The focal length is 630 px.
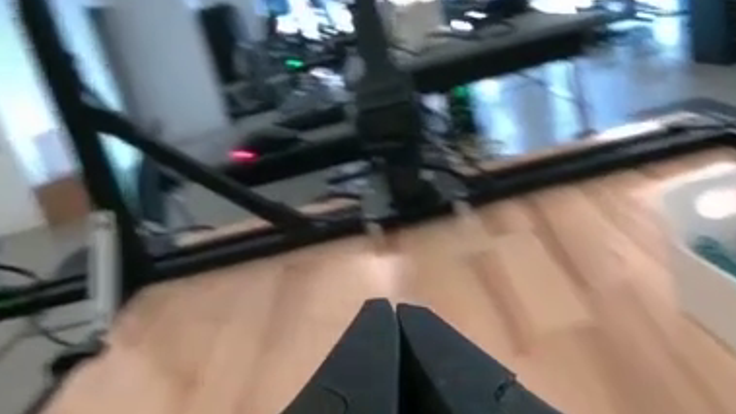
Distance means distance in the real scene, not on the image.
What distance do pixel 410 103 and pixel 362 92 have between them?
0.186ft

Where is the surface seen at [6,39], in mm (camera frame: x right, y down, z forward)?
(-2774, -1283, 4710)

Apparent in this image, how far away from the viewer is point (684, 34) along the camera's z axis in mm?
4449

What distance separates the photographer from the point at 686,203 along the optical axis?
1.511 ft

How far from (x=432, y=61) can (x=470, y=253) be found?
0.512m

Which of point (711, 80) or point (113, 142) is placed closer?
point (113, 142)

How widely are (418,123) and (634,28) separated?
14.587 feet

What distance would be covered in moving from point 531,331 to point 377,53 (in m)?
0.371

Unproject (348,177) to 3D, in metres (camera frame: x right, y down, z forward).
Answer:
(-0.034, -0.049, 1.075)

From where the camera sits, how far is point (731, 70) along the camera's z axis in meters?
4.133

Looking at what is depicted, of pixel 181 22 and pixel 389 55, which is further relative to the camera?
pixel 181 22

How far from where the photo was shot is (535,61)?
110.1cm

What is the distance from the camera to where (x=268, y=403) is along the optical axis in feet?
1.531

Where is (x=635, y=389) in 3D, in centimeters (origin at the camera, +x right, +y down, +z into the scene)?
(16.1, 11.0, 38.4)

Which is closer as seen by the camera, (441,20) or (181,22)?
(441,20)

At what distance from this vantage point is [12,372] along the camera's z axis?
2681mm

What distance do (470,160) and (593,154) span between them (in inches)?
6.48

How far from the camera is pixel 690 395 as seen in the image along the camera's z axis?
367 mm

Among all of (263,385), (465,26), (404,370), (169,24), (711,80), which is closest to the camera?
(404,370)

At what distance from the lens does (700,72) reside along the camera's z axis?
4.274m

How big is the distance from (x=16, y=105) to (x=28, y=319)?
467.6 centimetres

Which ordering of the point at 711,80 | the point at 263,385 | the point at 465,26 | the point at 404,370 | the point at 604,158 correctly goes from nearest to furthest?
1. the point at 404,370
2. the point at 263,385
3. the point at 604,158
4. the point at 465,26
5. the point at 711,80

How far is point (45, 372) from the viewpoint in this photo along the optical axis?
62.2cm
